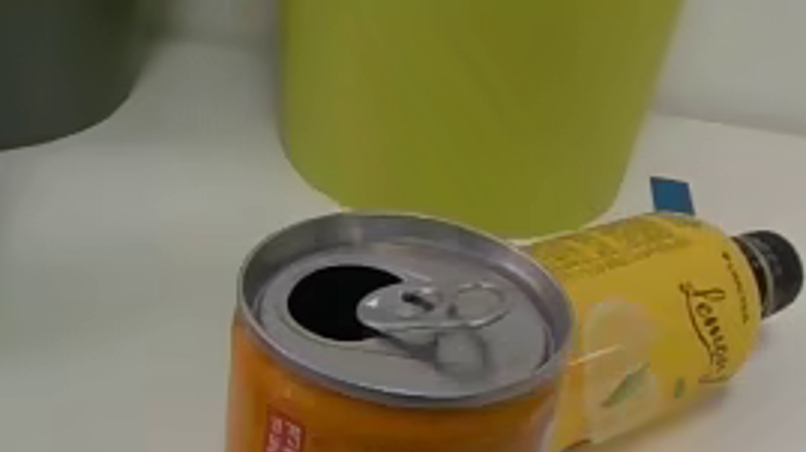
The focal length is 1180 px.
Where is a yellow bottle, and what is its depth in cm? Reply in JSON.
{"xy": [654, 315], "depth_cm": 34.4}
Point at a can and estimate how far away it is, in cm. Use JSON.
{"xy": [385, 423], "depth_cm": 16.1}
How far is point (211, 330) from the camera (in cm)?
39.4
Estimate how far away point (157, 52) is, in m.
0.603
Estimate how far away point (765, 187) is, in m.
0.574
